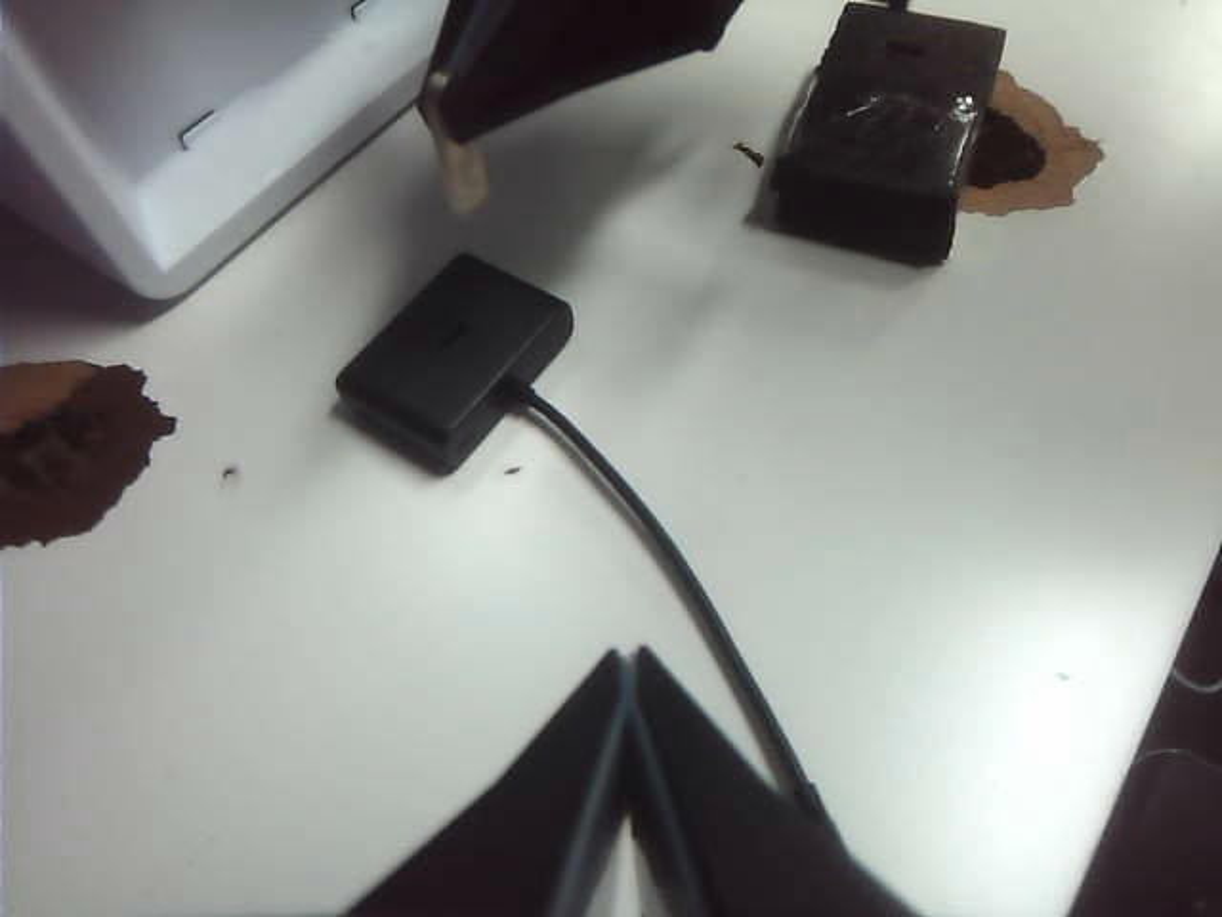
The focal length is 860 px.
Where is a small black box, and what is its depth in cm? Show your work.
Position in the image: (875, 157)
Endpoints: (803, 106), (971, 151)
Apparent size = √((971 − 803)² + (151 − 106)²) = 174 px
Actual size ≈ 6.4 cm
Distance = focal length × actual size / apparent size = 860 × 6.4 / 174 = 31.6 cm
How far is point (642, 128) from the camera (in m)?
0.384
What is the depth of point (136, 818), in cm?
25.7
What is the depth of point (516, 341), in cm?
30.7
